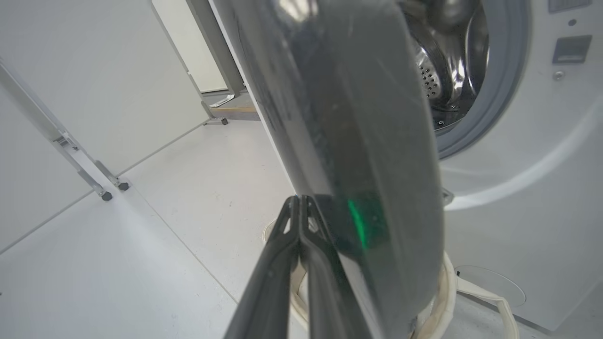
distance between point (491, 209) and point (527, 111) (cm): 13
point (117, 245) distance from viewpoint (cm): 110
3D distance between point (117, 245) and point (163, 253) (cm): 36
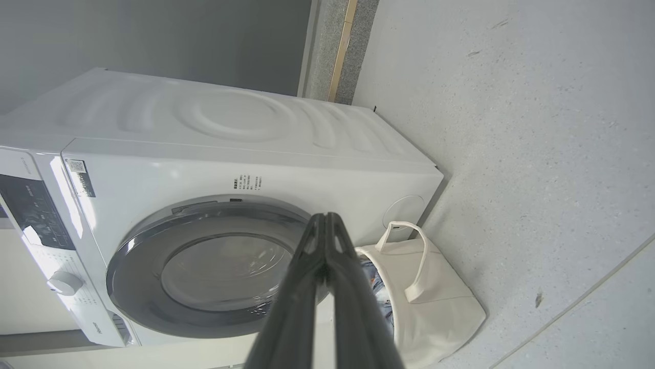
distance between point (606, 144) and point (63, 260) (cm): 74
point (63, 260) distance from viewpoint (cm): 37
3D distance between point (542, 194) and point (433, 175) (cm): 16
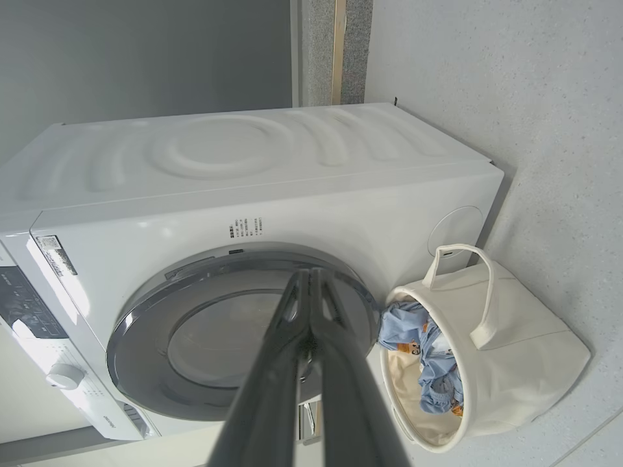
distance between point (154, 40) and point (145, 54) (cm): 4
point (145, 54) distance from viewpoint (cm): 71
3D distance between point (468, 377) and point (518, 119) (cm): 30
